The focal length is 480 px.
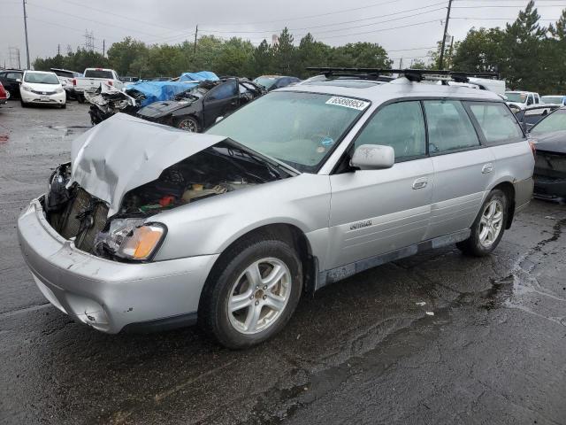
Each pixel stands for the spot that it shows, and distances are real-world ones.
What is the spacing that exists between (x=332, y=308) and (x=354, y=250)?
1.74 feet

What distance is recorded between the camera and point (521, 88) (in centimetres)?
5206

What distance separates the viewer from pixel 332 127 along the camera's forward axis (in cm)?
353

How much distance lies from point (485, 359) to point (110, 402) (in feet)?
7.58

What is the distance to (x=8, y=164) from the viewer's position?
8.61 metres

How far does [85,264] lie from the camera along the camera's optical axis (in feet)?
8.24

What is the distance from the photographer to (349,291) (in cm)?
398

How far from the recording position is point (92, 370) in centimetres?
273

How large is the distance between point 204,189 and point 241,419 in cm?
139

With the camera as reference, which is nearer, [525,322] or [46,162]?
[525,322]

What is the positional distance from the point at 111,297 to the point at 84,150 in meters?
1.45

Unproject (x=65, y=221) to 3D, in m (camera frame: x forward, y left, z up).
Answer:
(3.24, 1.48, -0.06)

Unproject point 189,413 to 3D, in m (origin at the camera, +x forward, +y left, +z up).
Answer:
(2.42, 0.48, -1.03)

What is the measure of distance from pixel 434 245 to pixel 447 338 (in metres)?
1.06

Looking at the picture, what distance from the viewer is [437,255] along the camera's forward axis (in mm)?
5031

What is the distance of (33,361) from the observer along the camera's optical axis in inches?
109

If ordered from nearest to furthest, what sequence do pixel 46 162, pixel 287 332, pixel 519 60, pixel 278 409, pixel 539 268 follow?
pixel 278 409 < pixel 287 332 < pixel 539 268 < pixel 46 162 < pixel 519 60

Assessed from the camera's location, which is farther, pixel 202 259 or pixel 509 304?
pixel 509 304

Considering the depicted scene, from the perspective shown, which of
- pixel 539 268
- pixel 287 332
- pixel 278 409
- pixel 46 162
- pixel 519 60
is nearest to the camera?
pixel 278 409

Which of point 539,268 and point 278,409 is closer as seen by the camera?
point 278,409

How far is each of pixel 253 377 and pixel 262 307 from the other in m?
0.46

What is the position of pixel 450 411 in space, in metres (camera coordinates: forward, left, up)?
(2.58, -0.91, -1.08)

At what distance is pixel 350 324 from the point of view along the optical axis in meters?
3.44
